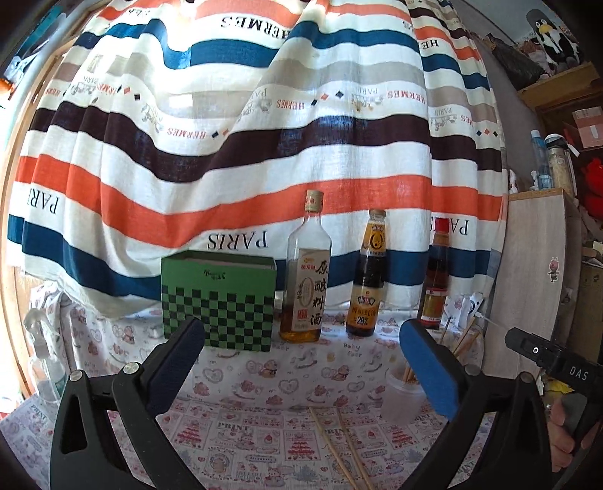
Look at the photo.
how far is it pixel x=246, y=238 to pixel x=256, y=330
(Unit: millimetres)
184 millimetres.
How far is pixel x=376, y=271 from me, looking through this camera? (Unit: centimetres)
41.3 centimetres.
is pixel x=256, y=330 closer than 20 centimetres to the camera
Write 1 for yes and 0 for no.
0
